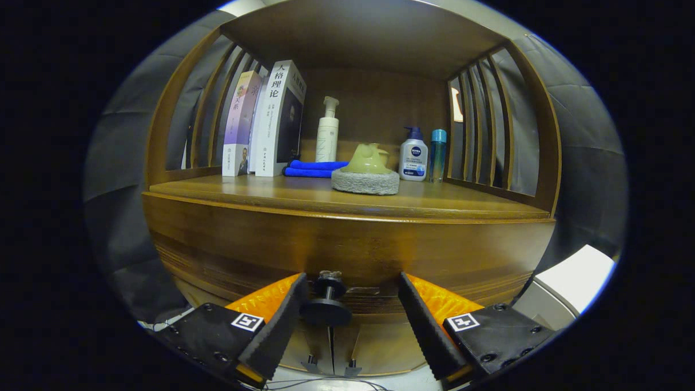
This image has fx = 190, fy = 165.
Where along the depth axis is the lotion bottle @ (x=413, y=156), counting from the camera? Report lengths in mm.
369 mm
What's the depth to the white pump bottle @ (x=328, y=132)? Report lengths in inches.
14.1 in
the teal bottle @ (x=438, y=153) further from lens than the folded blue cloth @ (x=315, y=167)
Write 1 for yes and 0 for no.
1
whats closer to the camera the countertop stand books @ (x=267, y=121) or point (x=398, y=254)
Point (x=398, y=254)
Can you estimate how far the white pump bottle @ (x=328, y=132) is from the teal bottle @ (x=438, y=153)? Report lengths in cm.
24.1 cm
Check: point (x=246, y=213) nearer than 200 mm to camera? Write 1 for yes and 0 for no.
1
